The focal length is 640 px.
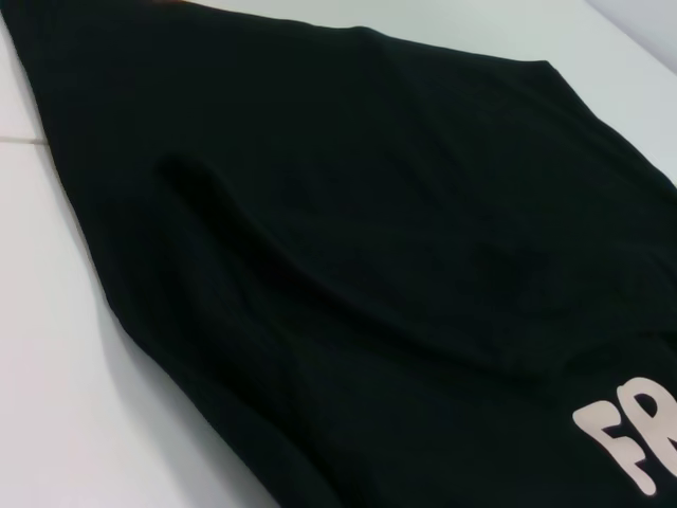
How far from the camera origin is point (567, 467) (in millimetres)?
270

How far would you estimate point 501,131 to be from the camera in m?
0.49

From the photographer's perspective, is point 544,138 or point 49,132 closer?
point 49,132

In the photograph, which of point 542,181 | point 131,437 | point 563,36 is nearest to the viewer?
point 131,437

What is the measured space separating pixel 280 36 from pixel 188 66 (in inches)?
3.97

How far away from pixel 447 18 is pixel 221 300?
0.49 m

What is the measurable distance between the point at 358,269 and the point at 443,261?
2.28 inches

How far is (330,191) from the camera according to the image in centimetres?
35.4

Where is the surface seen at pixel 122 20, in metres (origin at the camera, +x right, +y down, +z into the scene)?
(-0.123, -0.140, 0.384)

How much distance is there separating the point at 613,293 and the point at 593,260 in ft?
0.09

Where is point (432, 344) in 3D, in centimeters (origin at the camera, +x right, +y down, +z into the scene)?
(4.5, 3.9, 28.9)

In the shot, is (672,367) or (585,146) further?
(585,146)

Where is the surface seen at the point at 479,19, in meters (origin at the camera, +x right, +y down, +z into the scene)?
(0.156, -0.250, 0.683)

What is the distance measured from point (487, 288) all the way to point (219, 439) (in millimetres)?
176

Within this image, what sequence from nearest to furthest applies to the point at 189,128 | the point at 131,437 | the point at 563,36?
the point at 131,437, the point at 189,128, the point at 563,36

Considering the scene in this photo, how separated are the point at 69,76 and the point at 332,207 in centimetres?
14.8

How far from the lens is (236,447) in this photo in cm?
21.8

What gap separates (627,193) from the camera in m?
0.50

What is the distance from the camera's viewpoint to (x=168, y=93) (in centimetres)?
35.1

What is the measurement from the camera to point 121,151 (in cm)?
29.9

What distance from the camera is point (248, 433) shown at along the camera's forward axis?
22.2 cm

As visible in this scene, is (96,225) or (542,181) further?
(542,181)

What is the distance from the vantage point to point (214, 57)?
1.307 ft
